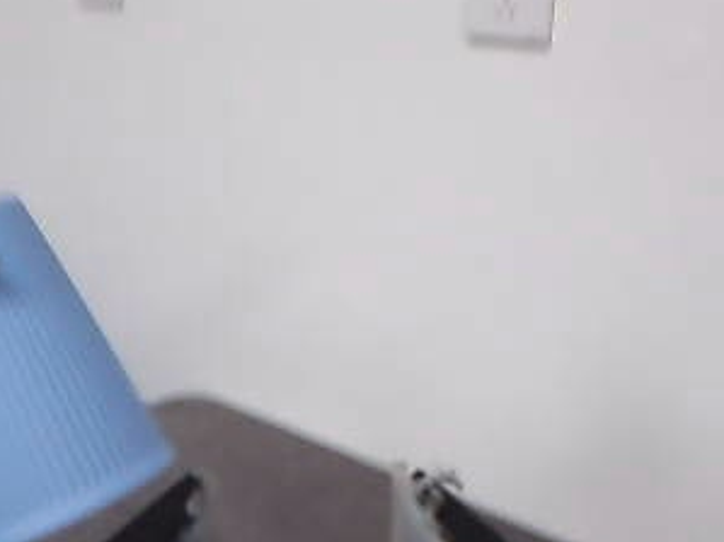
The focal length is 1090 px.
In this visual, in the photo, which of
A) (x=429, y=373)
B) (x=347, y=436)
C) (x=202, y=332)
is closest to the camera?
(x=429, y=373)

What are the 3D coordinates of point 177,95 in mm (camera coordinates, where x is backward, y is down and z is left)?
(-1177, -190, 199)

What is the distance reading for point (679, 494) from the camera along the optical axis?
937mm

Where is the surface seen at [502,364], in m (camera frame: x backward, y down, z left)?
(-1.013, 0.087, -0.130)

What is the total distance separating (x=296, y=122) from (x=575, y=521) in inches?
18.37

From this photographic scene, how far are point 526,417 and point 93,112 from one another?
0.622m

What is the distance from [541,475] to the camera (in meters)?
1.017

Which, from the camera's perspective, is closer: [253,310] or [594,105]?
[594,105]

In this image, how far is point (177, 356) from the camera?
4.223 feet

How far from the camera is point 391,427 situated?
1.113 meters

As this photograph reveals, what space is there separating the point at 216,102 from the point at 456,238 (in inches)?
12.29

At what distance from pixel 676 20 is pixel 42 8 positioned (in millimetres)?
761

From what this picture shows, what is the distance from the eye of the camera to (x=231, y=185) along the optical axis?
3.814 ft

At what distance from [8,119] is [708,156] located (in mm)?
893

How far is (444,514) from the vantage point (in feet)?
0.387

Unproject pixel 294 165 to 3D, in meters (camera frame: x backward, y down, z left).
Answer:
(-1.104, -0.107, 0.069)

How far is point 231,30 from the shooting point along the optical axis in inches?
43.64

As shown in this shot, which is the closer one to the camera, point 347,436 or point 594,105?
point 594,105

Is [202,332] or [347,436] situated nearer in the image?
[347,436]

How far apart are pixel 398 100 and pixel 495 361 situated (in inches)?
10.17

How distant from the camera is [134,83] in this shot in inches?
47.75

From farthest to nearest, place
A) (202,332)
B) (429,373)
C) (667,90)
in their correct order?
(202,332)
(429,373)
(667,90)

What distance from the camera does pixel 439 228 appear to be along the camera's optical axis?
3.337 feet
